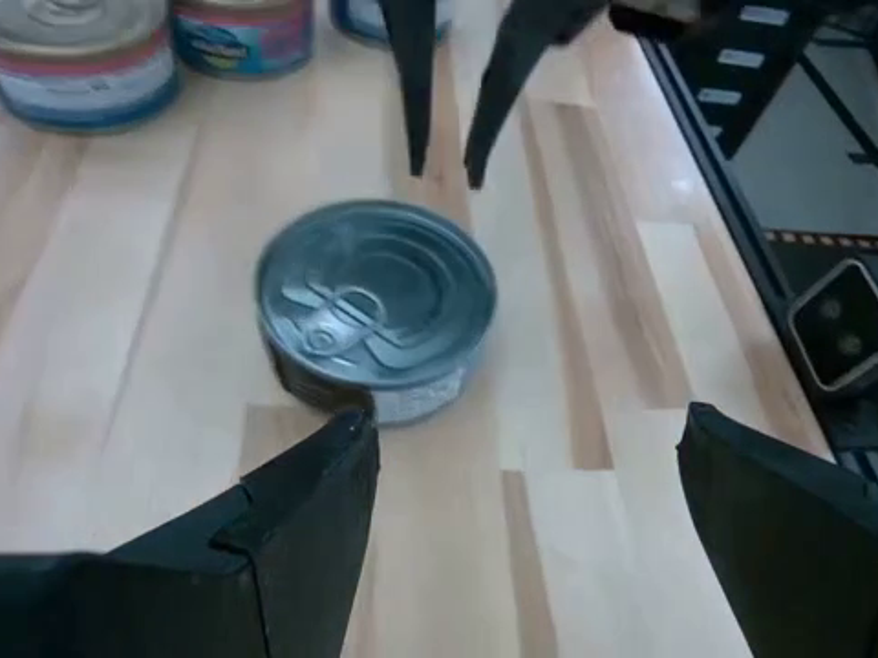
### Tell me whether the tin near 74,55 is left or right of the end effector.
Left, that's it.

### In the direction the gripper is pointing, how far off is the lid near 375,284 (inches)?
Something like 4.1 in.

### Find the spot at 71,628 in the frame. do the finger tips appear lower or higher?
The finger tips are higher in the frame.

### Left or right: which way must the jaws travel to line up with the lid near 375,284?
I'm going with left.

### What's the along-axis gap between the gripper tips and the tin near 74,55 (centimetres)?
17.5 cm from the fingertips.

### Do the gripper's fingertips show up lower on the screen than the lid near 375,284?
Yes.

